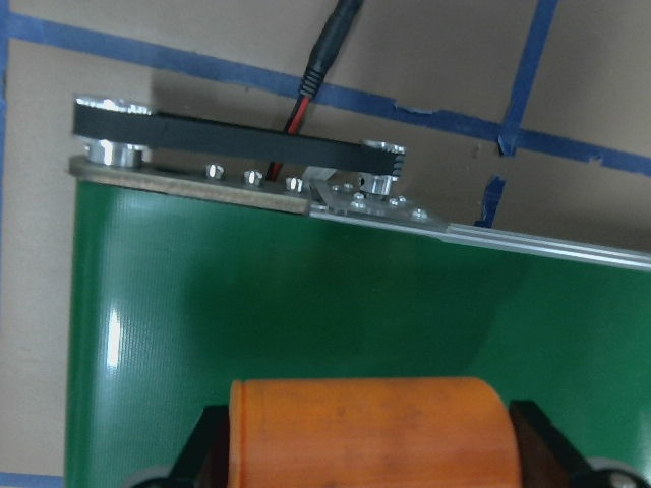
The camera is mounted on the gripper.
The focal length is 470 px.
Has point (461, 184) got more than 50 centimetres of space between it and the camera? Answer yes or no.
No.
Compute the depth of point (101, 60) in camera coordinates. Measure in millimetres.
206 millimetres.
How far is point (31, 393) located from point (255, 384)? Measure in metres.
0.172 metres.
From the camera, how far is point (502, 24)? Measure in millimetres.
225 millimetres.
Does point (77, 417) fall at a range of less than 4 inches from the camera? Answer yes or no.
No.
